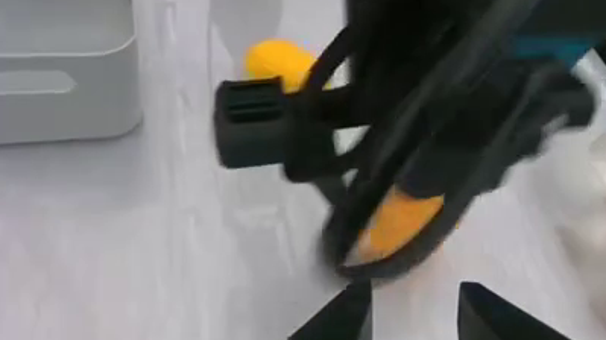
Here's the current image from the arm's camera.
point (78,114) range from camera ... 35.9cm
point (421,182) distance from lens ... 17.4cm
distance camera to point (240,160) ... 22.5cm
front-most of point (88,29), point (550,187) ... point (550,187)
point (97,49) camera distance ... 44.3cm
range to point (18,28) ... 44.8cm
